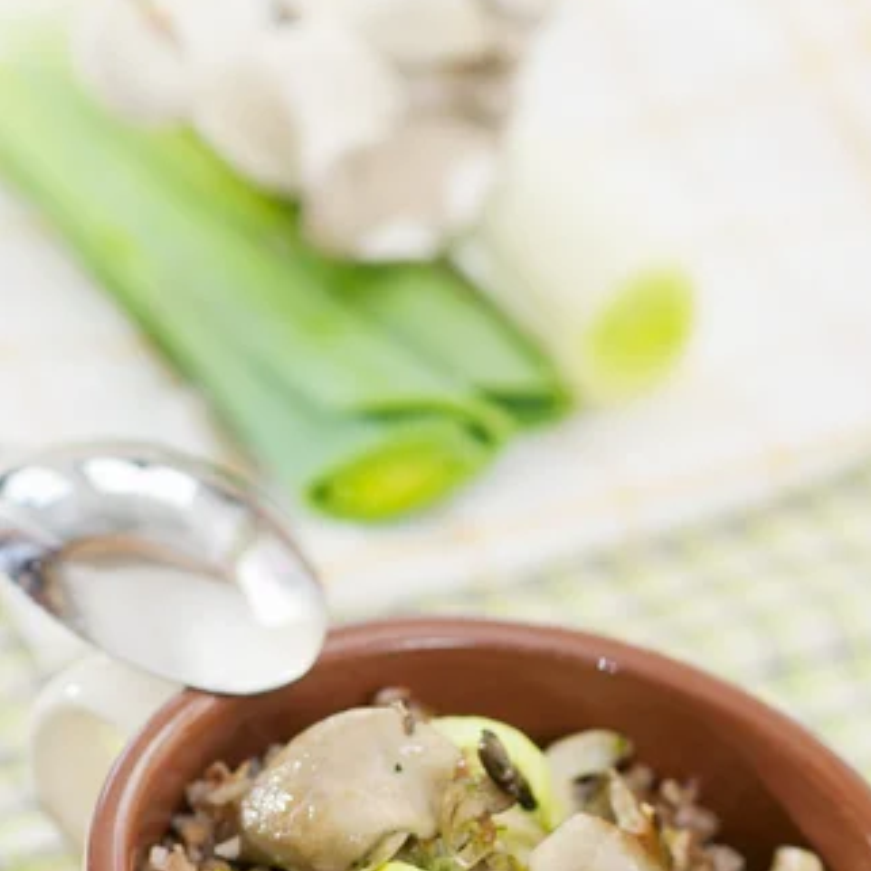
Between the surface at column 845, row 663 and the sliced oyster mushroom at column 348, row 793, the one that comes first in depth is the sliced oyster mushroom at column 348, row 793.
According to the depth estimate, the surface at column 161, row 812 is 19 in from the camera.
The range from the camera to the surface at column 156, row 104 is 27 in.
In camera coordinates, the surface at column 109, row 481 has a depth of 21 in.
